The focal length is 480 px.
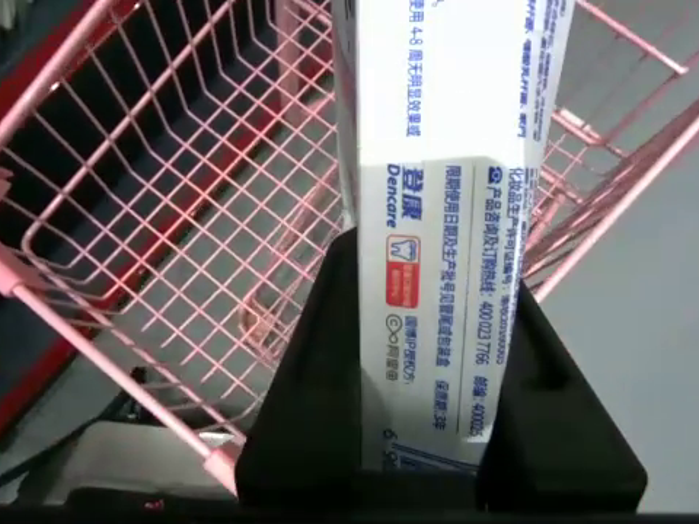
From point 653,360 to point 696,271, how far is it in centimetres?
22.0

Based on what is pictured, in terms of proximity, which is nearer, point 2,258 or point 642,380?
point 2,258

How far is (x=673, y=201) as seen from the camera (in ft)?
3.338

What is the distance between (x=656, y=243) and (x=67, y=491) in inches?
47.06

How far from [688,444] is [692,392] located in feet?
0.355

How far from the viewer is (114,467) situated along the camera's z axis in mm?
734

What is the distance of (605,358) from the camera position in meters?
0.984

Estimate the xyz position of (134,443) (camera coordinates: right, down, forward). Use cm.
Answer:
(-32.9, 27.8, 73.7)

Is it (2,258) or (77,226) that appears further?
(77,226)

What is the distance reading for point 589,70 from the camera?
1.084m

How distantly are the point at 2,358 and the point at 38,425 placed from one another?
16.5cm

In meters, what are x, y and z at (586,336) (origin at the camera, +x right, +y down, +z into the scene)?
(0.503, 0.161, 0.991)

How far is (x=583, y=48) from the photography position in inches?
43.13

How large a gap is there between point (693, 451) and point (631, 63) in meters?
0.870

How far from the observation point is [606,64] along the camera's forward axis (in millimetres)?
1083

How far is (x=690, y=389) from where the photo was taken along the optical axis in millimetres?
969

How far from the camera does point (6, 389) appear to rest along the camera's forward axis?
0.928 metres

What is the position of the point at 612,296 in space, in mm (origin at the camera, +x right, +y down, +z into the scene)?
(566, 75, 1000)

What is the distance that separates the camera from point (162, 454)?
28.81 inches

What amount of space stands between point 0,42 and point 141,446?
56.7cm
